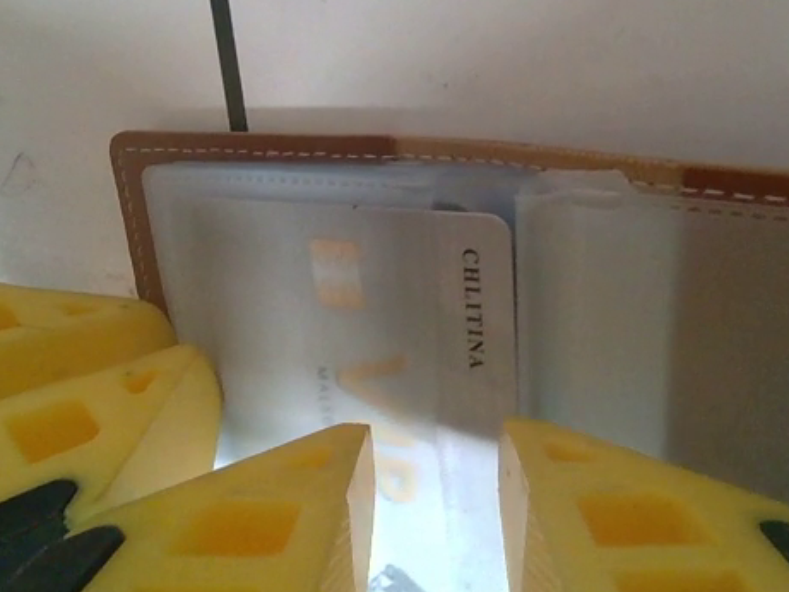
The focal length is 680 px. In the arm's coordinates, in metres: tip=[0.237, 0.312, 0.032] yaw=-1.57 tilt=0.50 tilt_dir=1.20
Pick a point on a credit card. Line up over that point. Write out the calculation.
Credit card: at (421, 303)
Where the gripper would land: (463, 421)
Error right in the picture ≈ -0.006 m
Error up in the picture ≈ 0.018 m
Picture right, in the arm's axes = (cos(yaw), sin(yaw)) = (cos(-1.57), sin(-1.57)) = (0.001, -1.000)
Picture up, in the arm's axes = (-sin(yaw), cos(yaw)) = (1.000, 0.001)
Move = error right × picture right + error up × picture up = -0.006 × (0.001, -1.000) + 0.018 × (1.000, 0.001) = (0.018, 0.006) m
Goal = tip + move = (0.237, 0.312) + (0.018, 0.006) = (0.255, 0.318) m
Length of the move = √(0.018² + 0.006²) = 0.019 m
Lined up already (within 0.02 m)? 0.019 < 0.02, so yes
